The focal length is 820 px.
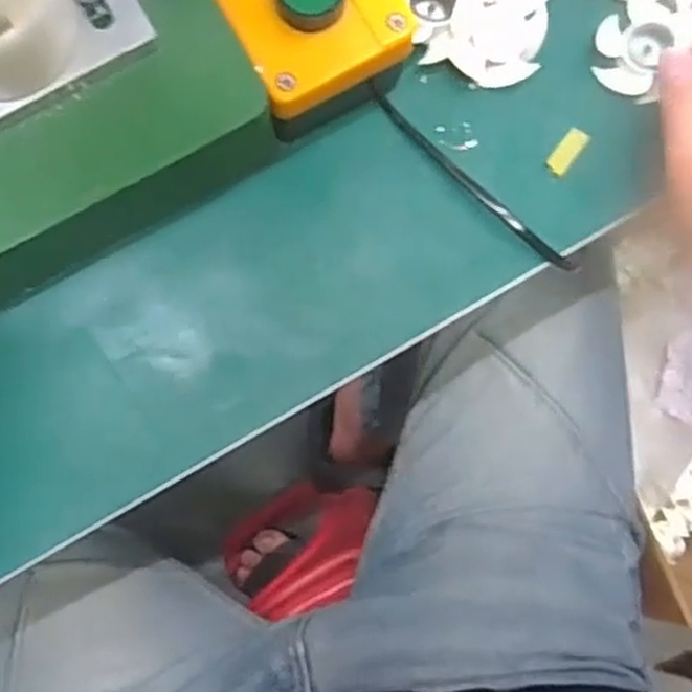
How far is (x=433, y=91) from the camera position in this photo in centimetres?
37.9

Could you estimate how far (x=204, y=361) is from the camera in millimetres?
364

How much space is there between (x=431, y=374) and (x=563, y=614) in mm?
181

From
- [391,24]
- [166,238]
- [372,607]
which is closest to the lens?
[391,24]

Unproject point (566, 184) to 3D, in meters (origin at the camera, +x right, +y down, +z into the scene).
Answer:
(0.103, -0.075, 0.379)

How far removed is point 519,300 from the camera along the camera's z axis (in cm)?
56.6

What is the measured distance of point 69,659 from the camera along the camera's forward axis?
51.9 cm

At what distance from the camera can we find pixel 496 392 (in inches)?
21.51

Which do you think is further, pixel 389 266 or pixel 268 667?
pixel 268 667

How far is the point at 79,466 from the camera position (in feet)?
1.198

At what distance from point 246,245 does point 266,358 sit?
0.052 m

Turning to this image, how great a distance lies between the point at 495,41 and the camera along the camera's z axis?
1.194 ft

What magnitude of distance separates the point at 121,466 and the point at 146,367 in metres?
0.045

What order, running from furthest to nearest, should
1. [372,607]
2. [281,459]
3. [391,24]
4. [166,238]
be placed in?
[281,459], [372,607], [166,238], [391,24]

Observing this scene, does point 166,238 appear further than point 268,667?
No

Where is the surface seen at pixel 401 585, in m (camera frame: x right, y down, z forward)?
(0.033, 0.143, 0.499)

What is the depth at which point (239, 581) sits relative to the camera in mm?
909

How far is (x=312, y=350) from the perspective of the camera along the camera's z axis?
0.368 meters

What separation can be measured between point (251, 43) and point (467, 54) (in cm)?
10.3

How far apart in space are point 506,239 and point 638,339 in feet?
2.155

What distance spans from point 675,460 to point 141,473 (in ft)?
2.499

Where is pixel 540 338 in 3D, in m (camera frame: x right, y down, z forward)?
(0.129, -0.005, 0.546)

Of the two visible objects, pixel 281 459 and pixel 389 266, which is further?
pixel 281 459
